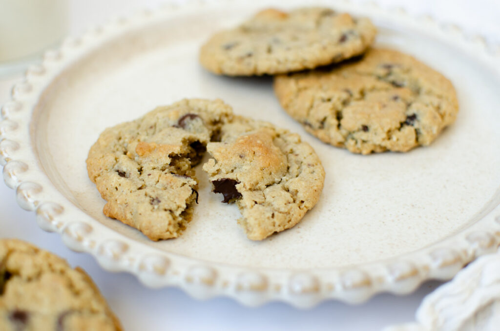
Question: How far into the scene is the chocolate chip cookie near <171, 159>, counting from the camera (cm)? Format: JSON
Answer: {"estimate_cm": 25.2}

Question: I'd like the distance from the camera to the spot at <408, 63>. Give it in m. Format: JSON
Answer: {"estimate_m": 0.303}

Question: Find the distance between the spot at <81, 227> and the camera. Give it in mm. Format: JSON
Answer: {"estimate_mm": 221}

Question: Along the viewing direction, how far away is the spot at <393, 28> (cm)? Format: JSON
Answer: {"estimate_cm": 33.8}

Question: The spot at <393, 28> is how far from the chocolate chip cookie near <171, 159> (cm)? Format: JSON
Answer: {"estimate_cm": 14.4}

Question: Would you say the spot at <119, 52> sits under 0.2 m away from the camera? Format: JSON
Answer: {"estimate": false}

